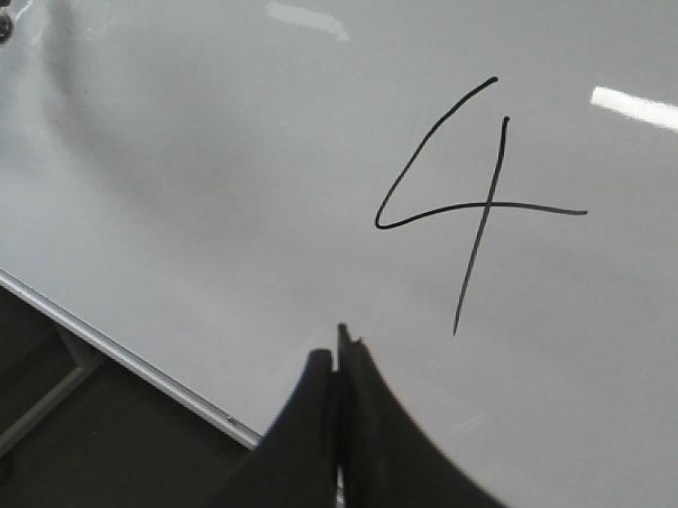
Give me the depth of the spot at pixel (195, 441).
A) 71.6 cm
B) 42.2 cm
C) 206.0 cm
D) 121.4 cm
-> D
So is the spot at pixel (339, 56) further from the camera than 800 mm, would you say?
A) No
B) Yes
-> A
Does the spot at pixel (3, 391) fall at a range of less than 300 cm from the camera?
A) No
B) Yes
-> B
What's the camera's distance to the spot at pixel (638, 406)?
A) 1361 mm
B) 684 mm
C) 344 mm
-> C
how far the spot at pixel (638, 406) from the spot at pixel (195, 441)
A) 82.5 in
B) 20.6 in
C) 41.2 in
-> C
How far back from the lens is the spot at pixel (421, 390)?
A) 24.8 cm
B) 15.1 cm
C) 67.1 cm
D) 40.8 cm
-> D
